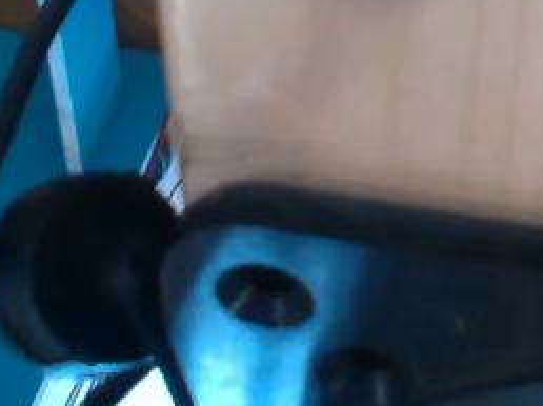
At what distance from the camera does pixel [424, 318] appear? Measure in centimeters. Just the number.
15.1

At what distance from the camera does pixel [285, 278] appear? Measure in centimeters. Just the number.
15.5

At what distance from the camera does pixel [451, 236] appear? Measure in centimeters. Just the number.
14.3

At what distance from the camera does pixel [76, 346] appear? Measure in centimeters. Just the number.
16.4

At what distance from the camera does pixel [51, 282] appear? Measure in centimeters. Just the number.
16.2

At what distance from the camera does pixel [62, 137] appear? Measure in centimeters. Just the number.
132.3

